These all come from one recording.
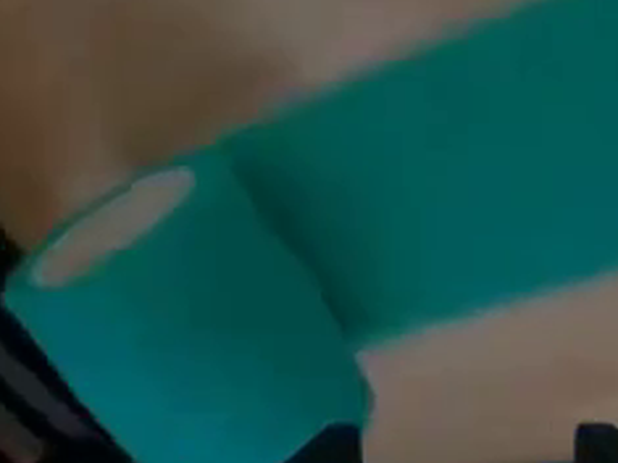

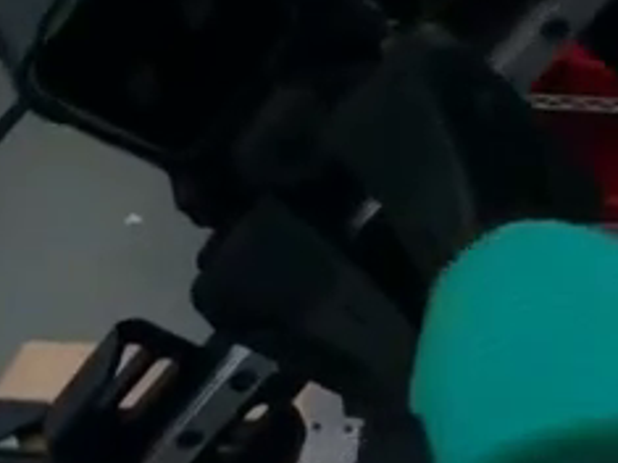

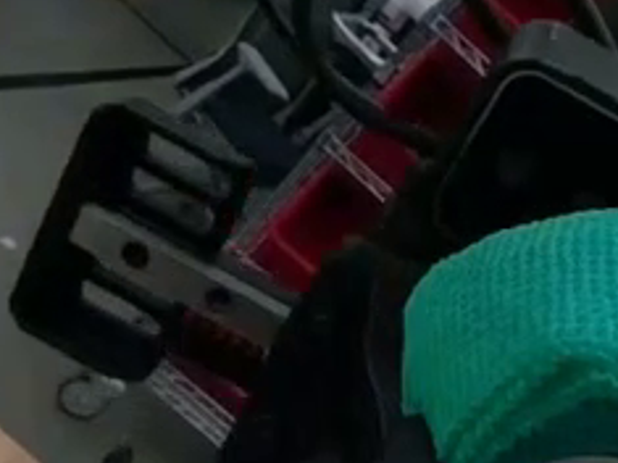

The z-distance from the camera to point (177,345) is 0.202 meters.
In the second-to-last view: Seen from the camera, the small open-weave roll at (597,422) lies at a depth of 0.080 meters.
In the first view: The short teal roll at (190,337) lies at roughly 0.131 meters from the camera.
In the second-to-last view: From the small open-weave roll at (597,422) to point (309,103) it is 0.110 meters.
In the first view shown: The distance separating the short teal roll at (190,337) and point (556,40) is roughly 0.070 meters.
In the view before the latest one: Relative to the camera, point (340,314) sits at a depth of 0.160 meters.
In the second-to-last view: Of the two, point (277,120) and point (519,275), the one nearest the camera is point (519,275).
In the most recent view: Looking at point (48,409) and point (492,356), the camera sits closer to point (492,356).
